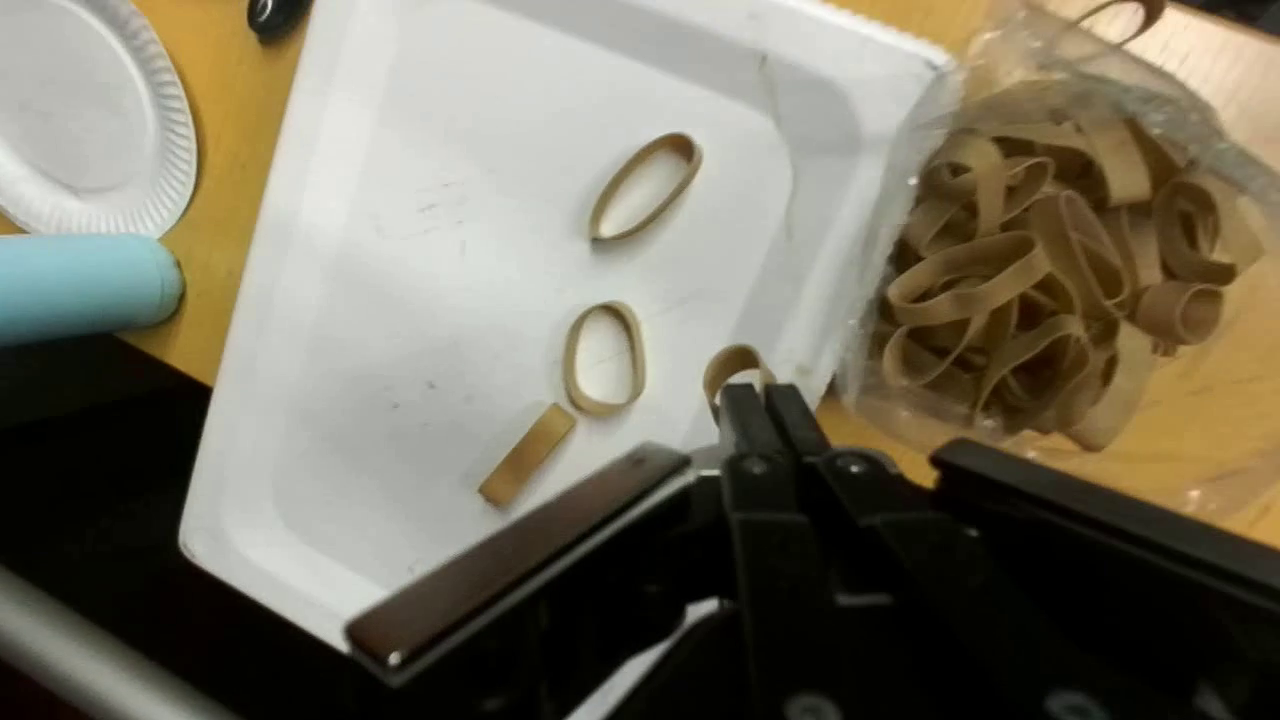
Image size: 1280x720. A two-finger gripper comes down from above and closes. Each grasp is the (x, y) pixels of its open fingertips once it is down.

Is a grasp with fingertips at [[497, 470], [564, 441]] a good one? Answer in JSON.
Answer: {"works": false, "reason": "too_narrow"}

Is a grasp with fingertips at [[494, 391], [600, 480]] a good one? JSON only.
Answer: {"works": true}

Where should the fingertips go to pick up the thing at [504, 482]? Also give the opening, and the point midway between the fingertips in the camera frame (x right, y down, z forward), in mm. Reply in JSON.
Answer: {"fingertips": [[501, 428], [560, 484]], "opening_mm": 37, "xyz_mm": [-49, 43, 332]}

